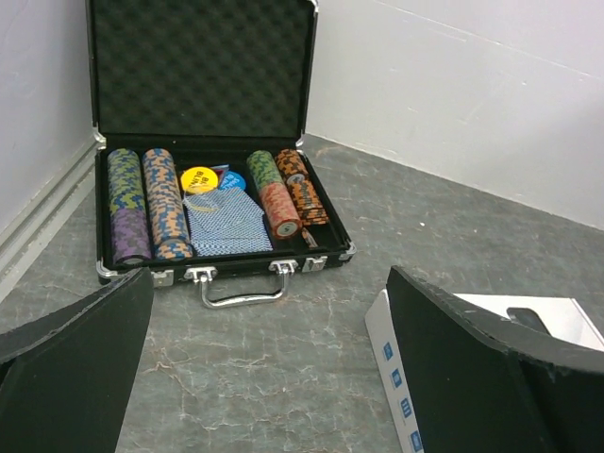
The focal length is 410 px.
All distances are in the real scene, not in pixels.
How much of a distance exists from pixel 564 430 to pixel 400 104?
2.218 feet

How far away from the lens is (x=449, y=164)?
2.465 ft

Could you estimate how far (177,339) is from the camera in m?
0.40

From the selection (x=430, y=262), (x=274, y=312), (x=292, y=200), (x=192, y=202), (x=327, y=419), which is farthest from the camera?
(x=430, y=262)

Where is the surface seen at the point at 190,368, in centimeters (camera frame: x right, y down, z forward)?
(-10.9, 13.8, 38.8)

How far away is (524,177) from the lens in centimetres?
75.3

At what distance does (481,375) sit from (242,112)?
551mm

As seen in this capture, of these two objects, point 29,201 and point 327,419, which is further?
point 29,201

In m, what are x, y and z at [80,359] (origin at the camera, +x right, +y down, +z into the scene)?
(-0.050, 0.030, 0.089)

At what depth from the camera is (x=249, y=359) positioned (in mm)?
413

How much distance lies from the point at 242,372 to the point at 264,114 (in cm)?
37.0

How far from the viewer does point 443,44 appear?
0.62m

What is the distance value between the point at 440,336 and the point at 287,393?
12.90 inches

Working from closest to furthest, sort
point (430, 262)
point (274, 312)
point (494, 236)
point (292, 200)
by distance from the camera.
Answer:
1. point (274, 312)
2. point (292, 200)
3. point (430, 262)
4. point (494, 236)

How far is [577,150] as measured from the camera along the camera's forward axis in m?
0.71

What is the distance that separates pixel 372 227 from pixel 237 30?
1.091 feet

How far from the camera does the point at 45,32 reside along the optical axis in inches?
17.02

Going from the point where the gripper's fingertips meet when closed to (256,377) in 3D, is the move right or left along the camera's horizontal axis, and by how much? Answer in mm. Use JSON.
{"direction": "left", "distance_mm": 34}

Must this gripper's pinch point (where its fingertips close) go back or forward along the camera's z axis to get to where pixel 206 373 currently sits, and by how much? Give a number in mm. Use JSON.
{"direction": "forward", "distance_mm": 240}

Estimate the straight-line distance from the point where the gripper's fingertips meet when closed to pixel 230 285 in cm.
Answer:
32.9

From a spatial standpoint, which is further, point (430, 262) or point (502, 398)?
point (430, 262)

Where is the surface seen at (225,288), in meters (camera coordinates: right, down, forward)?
(-0.088, 0.070, 0.461)

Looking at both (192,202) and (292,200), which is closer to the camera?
(192,202)

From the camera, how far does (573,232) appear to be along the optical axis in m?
0.77

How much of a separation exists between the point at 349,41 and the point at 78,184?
44.3 centimetres

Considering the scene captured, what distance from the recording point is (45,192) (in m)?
0.49

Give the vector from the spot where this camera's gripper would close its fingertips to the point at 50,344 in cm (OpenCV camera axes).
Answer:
(-3.8, 0.5, -7.1)
